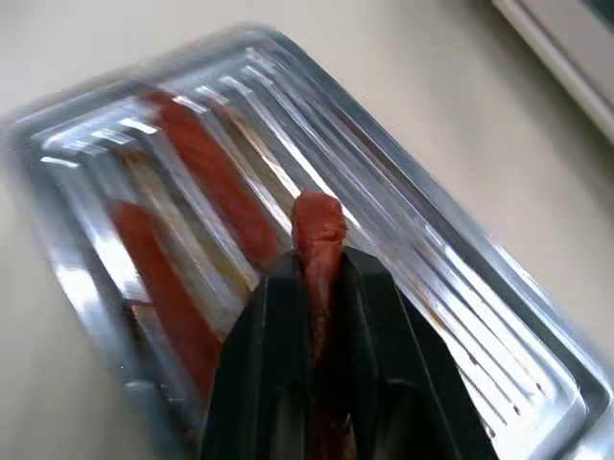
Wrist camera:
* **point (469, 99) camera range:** 20 centimetres
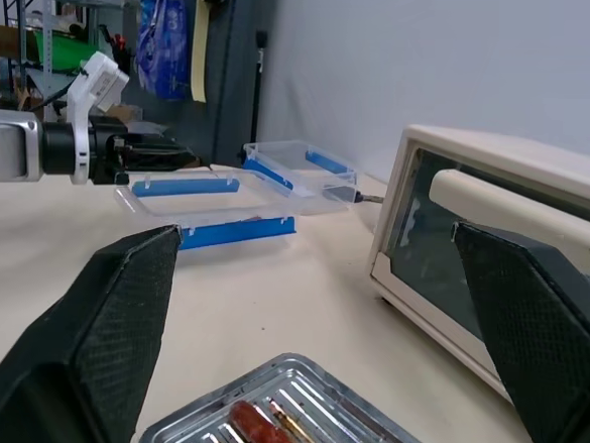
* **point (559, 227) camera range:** 23 centimetres
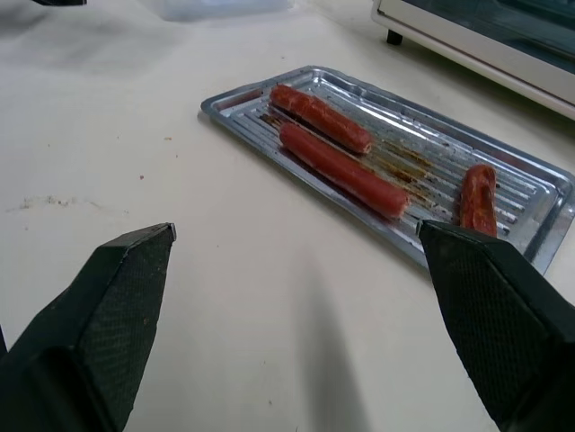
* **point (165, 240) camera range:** 10 centimetres
